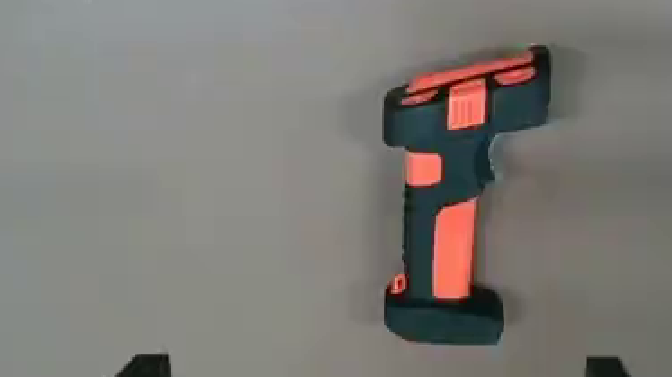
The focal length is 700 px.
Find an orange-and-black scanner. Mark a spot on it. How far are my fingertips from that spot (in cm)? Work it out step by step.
Where the fingertips would meet: at (382, 367), depth: about 15.6 cm
Orange-and-black scanner: at (445, 116), depth: about 41.1 cm
Ahead = object depth - fingertip depth = 41.1 - 15.6 = 25.5 cm
Right of the fingertips: about 2.4 cm
Down from the fingertips: about -6.4 cm
Total distance = sqrt(ahead^2 + right^2 + down^2) = sqrt(25.5^2 + 2.4^2 + (-6.4)^2) = 26.4 cm
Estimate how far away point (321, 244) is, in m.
0.476
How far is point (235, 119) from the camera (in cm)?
46.0
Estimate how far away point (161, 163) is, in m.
0.467
